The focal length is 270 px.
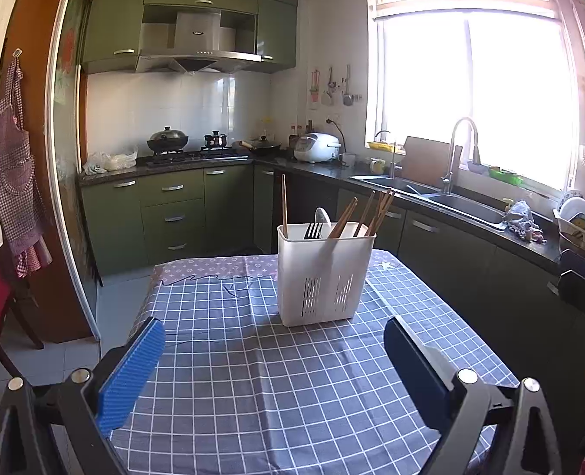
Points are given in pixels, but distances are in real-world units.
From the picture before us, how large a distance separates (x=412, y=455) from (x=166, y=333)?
1.302 ft

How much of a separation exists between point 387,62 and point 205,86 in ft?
5.027

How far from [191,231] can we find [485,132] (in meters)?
2.067

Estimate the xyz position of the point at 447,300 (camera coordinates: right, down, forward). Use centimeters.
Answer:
(61.5, 24.1, 90.3)

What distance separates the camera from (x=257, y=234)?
2171 mm

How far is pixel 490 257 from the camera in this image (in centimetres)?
73.7

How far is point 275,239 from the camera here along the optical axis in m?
1.950

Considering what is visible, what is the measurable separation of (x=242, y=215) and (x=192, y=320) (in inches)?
67.37

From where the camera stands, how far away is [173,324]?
15.79 inches

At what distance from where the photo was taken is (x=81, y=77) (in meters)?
1.254

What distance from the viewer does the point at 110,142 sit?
169.3 cm

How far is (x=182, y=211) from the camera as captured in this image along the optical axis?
1.779 meters

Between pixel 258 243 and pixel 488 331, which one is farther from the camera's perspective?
pixel 258 243

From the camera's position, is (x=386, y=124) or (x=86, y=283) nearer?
(x=86, y=283)

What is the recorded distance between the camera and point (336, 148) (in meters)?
1.864

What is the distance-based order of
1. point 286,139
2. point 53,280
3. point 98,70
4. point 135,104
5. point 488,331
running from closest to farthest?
point 488,331
point 53,280
point 98,70
point 135,104
point 286,139

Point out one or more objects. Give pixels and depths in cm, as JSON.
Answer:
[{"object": "pale spoon", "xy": [323, 218], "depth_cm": 42.4}, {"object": "wooden chopsticks", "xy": [380, 214], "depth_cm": 37.9}, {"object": "white plastic caddy", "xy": [325, 273], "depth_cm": 39.1}, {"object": "table", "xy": [259, 418], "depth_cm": 26.1}]

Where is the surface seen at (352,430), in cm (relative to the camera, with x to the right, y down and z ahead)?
(7.5, 22.5, 24.9)
